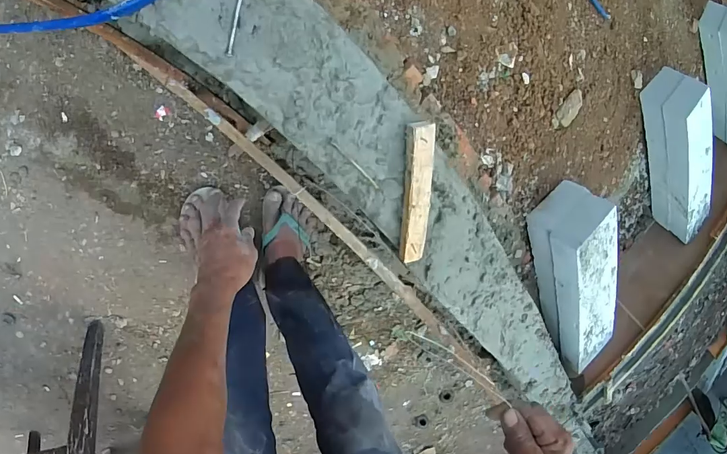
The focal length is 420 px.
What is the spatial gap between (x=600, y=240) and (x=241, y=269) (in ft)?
2.976

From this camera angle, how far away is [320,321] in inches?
28.31

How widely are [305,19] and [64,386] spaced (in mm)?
1150

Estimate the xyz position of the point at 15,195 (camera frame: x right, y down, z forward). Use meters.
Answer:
(-0.697, -0.093, 0.628)

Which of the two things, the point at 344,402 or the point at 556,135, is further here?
the point at 556,135

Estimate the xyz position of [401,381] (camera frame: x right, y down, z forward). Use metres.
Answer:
(0.147, 0.516, 1.351)

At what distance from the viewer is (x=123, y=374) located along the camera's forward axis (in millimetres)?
938

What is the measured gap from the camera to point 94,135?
66.3cm

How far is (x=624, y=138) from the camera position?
1.144 m

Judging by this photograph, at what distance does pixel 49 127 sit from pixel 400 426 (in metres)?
1.525

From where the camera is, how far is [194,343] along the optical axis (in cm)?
38.8

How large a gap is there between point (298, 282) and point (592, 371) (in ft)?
3.640

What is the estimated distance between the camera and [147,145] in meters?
0.720

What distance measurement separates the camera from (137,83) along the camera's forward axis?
657 millimetres

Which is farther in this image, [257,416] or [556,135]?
[556,135]

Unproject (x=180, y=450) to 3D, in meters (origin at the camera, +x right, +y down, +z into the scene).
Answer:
(-0.145, 0.185, 0.282)

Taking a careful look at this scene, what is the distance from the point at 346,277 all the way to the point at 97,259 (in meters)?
0.603

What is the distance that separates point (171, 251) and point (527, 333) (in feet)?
2.597

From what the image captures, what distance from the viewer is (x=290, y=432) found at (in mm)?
1311

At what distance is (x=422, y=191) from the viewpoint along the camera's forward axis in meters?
0.515
